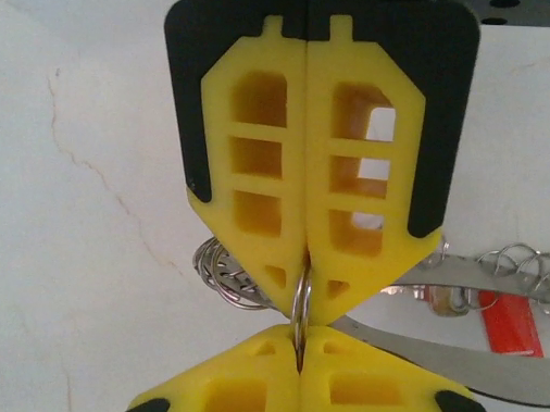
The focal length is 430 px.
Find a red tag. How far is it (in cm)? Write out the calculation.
Pixel: (512, 324)
Edge pixels: (502, 295), (517, 354)
Span in pixels = sqrt((517 - 502)^2 + (354 - 295)^2) = 61 px
True span ≈ 2.8 cm
Distance = focal length * true span / span in pixels = 430 * 2.8 / 61 = 19.7 cm
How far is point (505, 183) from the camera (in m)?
0.222
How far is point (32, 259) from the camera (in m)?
0.314
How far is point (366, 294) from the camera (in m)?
0.087
